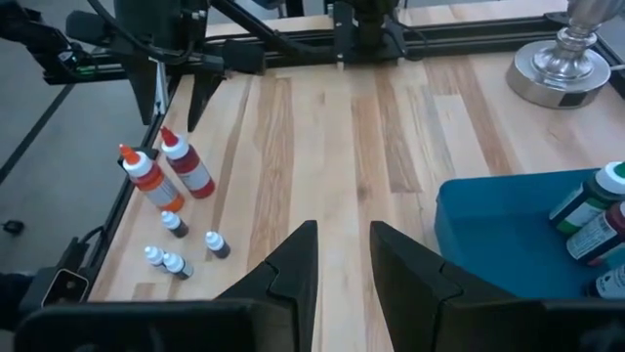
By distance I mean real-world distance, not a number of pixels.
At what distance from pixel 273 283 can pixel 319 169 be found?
1.256 ft

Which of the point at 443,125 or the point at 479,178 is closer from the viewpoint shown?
the point at 479,178

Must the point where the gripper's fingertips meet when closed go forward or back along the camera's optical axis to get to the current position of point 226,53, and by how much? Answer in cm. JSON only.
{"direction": "forward", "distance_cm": 20.1}

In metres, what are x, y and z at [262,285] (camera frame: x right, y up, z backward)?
(-0.010, -0.021, -0.064)

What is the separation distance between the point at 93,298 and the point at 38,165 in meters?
1.829

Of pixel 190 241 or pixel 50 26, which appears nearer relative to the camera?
pixel 190 241

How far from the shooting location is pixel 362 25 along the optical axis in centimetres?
54.1

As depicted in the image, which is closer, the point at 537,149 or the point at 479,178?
the point at 479,178

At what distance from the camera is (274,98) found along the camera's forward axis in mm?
544

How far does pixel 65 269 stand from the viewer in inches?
13.65

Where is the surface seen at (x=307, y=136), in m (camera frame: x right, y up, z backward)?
(-0.009, 0.064, -0.485)

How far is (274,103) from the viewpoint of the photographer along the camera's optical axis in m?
0.537

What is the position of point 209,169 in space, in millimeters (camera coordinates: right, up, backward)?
(-152, 13, -465)

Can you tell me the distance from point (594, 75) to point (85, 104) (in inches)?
95.57

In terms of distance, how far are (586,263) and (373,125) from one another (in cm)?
30.1

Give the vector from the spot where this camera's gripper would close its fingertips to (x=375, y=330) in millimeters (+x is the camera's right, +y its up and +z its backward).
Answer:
(52, -135, -209)

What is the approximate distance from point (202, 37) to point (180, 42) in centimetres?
2.7

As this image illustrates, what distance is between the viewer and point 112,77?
62.7 centimetres

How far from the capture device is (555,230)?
1.175 ft

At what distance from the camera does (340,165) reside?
0.446 m

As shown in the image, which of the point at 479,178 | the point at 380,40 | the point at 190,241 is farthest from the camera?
the point at 380,40

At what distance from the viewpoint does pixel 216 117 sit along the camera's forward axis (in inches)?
20.88

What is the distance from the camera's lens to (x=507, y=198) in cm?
35.3

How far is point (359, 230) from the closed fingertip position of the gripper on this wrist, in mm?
282

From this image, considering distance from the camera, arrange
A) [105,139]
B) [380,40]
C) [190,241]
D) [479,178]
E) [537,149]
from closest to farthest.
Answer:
[479,178] → [190,241] → [537,149] → [380,40] → [105,139]

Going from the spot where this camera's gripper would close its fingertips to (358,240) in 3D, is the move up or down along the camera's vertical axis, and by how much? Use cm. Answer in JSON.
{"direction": "down", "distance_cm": 5.5}

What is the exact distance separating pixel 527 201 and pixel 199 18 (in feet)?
1.330
